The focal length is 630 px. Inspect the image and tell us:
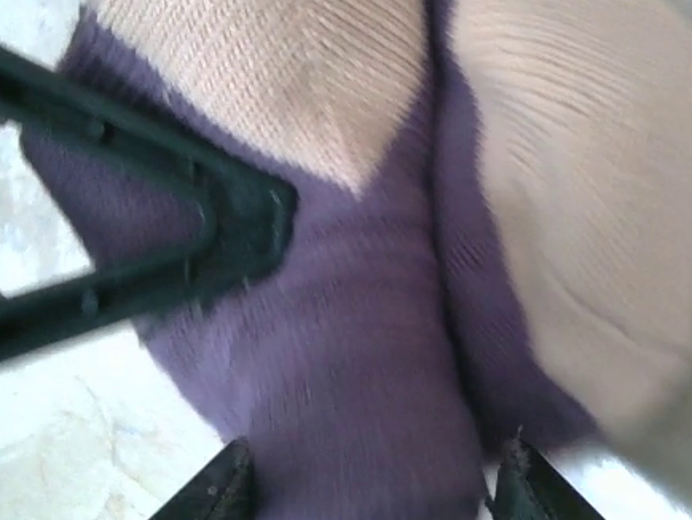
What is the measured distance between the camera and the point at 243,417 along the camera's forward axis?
3.83 inches

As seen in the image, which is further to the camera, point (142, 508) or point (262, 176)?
point (142, 508)

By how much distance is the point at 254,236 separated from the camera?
98 millimetres

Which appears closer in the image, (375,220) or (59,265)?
(375,220)

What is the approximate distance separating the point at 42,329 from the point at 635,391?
91 millimetres

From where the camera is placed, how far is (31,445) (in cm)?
29.2

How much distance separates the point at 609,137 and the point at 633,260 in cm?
1.9

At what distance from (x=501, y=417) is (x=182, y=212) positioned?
2.48 inches

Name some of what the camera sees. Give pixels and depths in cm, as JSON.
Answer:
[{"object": "socks", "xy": [353, 345], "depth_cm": 9.0}]

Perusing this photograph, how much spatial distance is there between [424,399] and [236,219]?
0.040 metres

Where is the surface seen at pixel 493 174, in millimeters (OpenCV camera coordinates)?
(24, -14, 100)

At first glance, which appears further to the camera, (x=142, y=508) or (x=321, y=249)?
(x=142, y=508)

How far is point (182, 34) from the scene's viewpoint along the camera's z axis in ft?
0.293

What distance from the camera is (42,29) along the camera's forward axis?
23.1 centimetres

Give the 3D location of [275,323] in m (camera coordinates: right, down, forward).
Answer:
(-0.011, 0.009, 0.095)

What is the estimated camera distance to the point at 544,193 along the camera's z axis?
98mm

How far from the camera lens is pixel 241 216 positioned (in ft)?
0.323

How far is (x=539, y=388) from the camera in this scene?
0.338 feet
